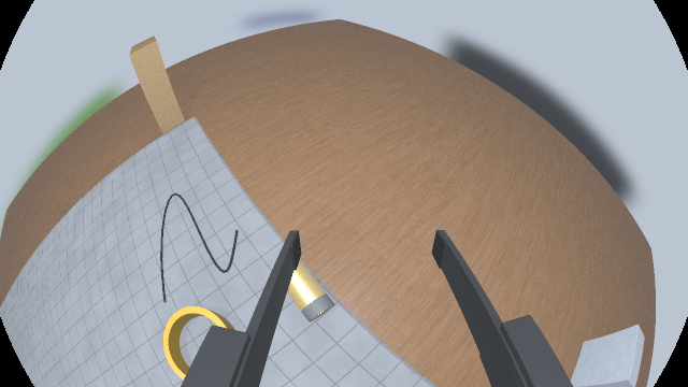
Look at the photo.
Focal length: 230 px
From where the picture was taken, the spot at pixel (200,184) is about 0.31 m away.
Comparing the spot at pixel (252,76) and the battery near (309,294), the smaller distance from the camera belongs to the battery near (309,294).
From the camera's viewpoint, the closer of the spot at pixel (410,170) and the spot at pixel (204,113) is the spot at pixel (410,170).
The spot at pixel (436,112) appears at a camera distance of 2.14 m.
